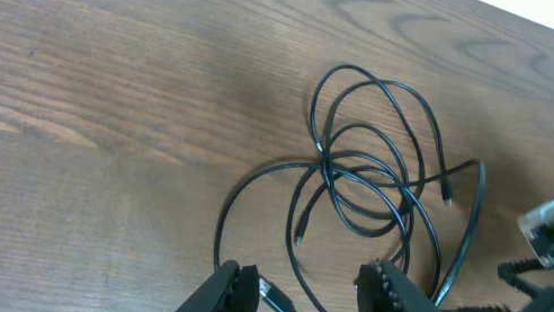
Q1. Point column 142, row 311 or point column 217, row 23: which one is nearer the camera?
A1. point column 142, row 311

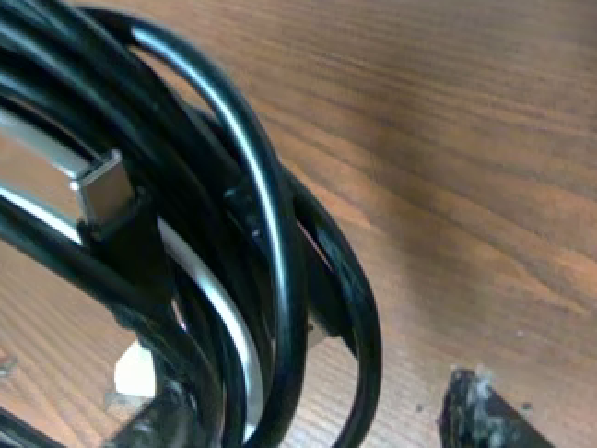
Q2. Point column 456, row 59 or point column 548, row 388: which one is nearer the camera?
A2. point column 548, row 388

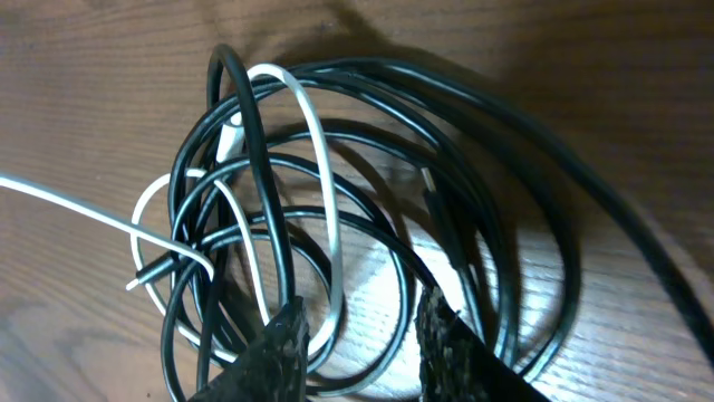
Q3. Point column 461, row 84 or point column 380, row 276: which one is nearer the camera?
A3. point column 461, row 84

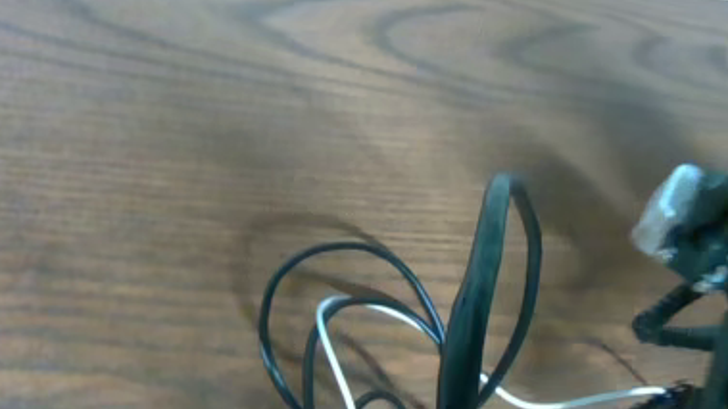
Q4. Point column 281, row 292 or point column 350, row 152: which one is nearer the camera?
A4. point column 281, row 292

